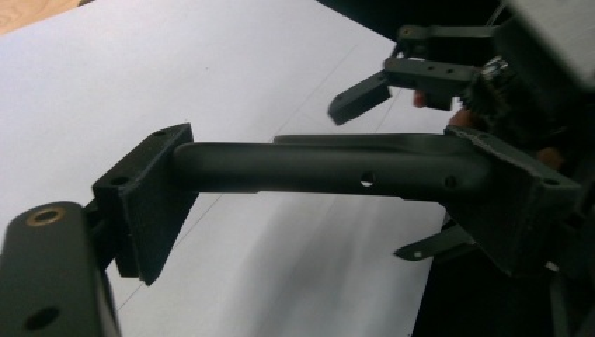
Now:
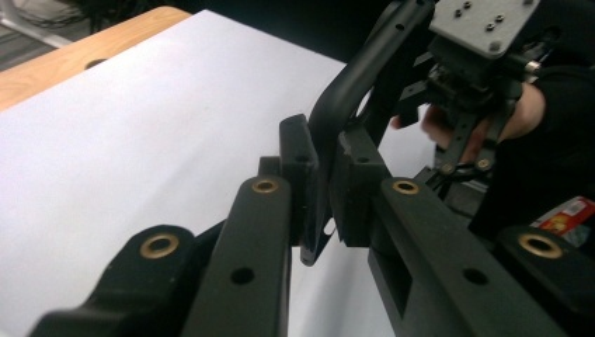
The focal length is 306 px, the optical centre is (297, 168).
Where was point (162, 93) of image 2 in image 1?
[158, 44]
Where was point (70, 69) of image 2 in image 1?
[61, 4]
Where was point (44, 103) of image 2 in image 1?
[21, 41]
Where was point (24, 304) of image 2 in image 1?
out of view
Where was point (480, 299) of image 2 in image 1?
on the gripper
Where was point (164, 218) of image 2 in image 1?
hidden
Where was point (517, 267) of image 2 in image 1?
on the gripper
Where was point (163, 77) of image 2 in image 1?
[163, 26]
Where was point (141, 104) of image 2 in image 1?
[132, 55]
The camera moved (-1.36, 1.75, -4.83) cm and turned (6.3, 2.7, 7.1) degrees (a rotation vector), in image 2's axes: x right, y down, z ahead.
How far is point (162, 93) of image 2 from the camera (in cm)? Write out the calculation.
Same point in image 1: (158, 44)
Lens distortion: small
Corrected for the turn = (158, 44) rotated by (-6.3, -2.7, -7.1) degrees = (133, 98)
Disparity in x = 133 - 162 = -29 px
Pixels from centre = 133 - 297 = -164 px
Depth = (focal length * move right - pixels from centre * move ahead) / disparity = (306 * (-1.36) - (-164) * (-4.83)) / (-29) = (-416.16 - 792.12) / (-29) = -1208.28 / (-29) = 41.7 cm
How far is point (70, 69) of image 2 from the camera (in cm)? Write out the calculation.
Same point in image 1: (61, 4)
Lens distortion: small
Corrected for the turn = (61, 4) rotated by (-6.3, -2.7, -7.1) degrees = (32, 70)
Disparity in x = 32 - 70 = -38 px
Pixels from centre = 32 - 297 = -265 px
Depth = (focal length * move right - pixels from centre * move ahead) / disparity = (306 * (-1.36) - (-265) * (-4.83)) / (-38) = (-416.16 - 1279.95) / (-38) = -1696.11 / (-38) = 44.6 cm
